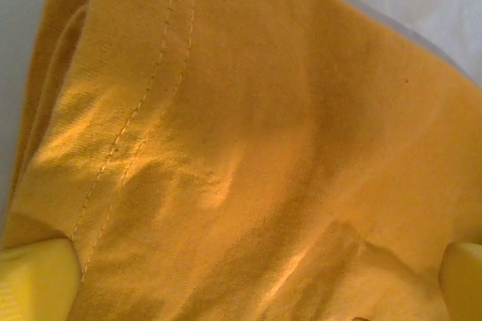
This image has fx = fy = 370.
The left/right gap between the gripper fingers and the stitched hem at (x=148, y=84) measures 26 millimeters left.
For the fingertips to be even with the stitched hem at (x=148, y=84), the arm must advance 13 millimeters.
